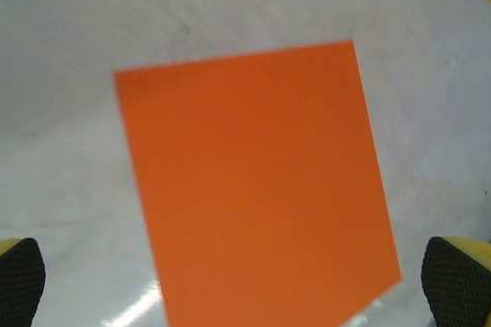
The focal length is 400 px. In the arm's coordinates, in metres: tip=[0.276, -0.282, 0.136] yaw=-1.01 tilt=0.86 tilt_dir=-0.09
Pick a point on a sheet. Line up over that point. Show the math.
Sheet: pixel (254, 187)
Where the gripper would land: (89, 223)
Offset right in the image: about 0.096 m
Offset up in the image: about 0.015 m
Image right, in the arm's axes = (cos(yaw), sin(yaw)) = (cos(-1.01), sin(-1.01)) = (0.532, -0.847)
Image up, in the arm's axes = (-sin(yaw), cos(yaw)) = (0.847, 0.532)
Move = offset right * image right + offset up * image up = 0.096 * (0.532, -0.847) + 0.015 * (0.847, 0.532) = (0.064, -0.073) m
Goal = tip + move = (0.276, -0.282) + (0.064, -0.073) = (0.340, -0.355) m
Length of the move = sqrt(0.064^2 + (-0.073)^2) = 0.097 m
Already lined up (within 0.02 m)? 0.097 >= 0.02, so no
